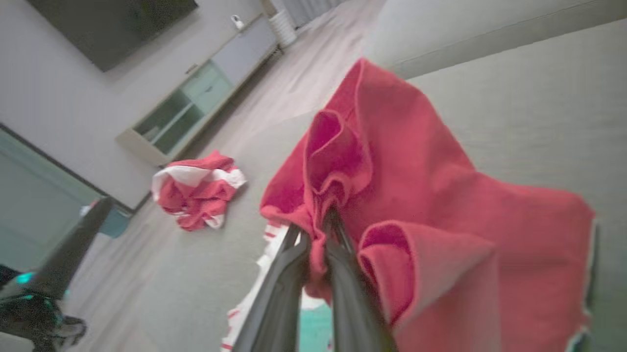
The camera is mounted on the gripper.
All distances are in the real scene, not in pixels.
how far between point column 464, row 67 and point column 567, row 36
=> Measured in 3D, the distance from point column 464, row 67 to point column 567, row 36 is 4.3in.
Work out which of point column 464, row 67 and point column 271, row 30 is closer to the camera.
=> Weighing point column 464, row 67 against point column 271, row 30 for camera distance, the nearer is point column 464, row 67.
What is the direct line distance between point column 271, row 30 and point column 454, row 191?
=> A string stretched from point column 271, row 30 to point column 454, row 191 would measure 131.7in.
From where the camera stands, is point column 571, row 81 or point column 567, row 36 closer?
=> Of point column 571, row 81 and point column 567, row 36, the one in front from the camera's view is point column 571, row 81.
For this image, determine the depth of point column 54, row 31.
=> Relative to the camera, point column 54, row 31 sits at a depth of 63.6in.
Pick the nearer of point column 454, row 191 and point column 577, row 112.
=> Of point column 454, row 191 and point column 577, row 112, the one in front from the camera's view is point column 454, row 191.
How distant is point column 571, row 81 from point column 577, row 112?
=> The distance separating point column 577, row 112 and point column 571, row 81 is roughly 1.9in.
